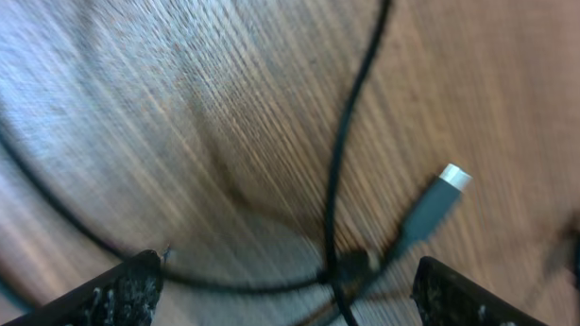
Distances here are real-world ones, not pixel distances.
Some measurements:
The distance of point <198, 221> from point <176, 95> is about 4.3 cm.
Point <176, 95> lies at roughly 9.6 cm from the camera.
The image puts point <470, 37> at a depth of 10.9 cm.
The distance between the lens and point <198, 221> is 10.7 cm.
